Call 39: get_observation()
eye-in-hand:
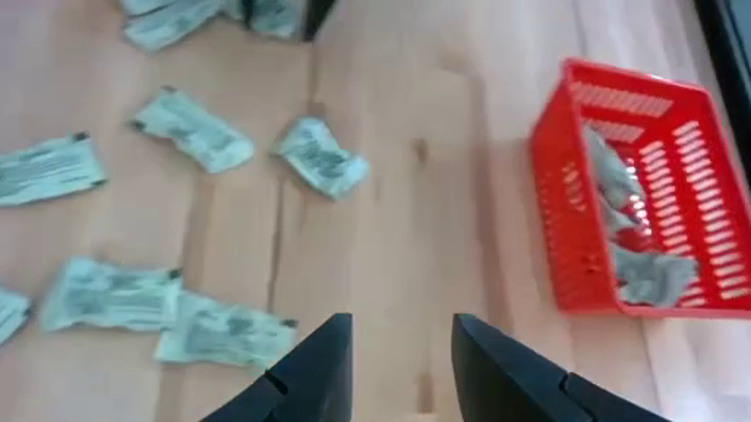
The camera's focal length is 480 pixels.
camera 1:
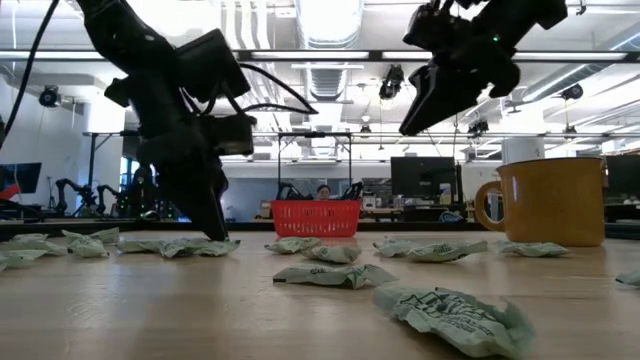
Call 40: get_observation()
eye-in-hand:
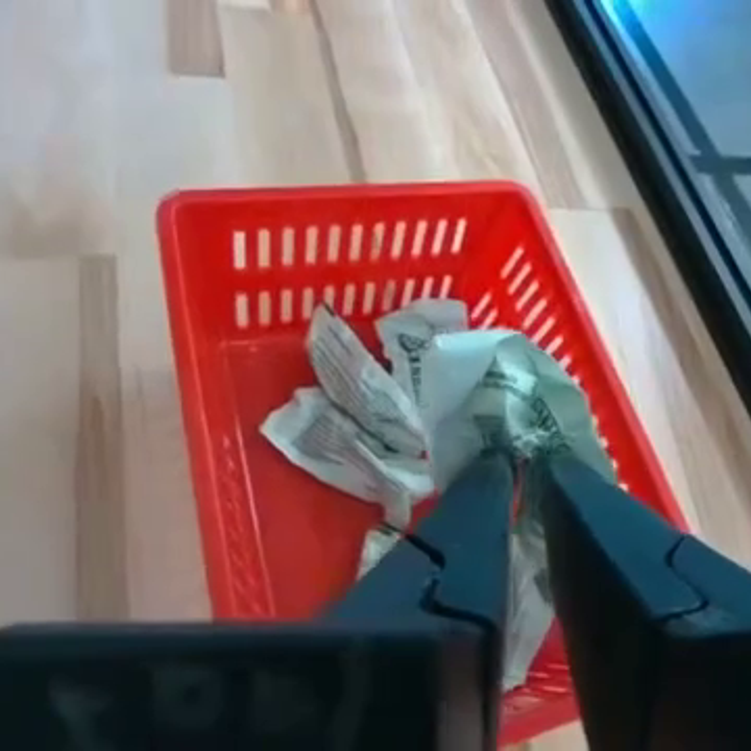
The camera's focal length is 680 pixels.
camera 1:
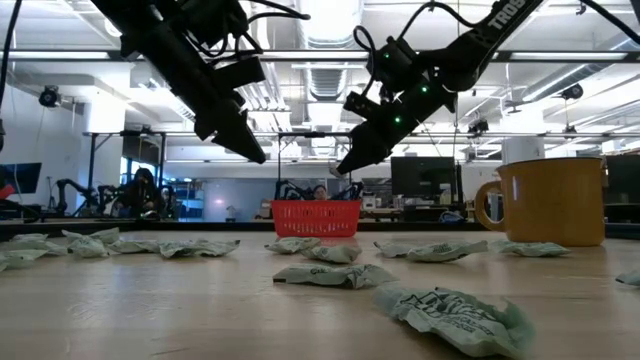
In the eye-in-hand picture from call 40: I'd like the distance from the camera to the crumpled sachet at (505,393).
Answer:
0.104 meters
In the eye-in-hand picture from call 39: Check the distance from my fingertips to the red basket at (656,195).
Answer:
0.290 meters
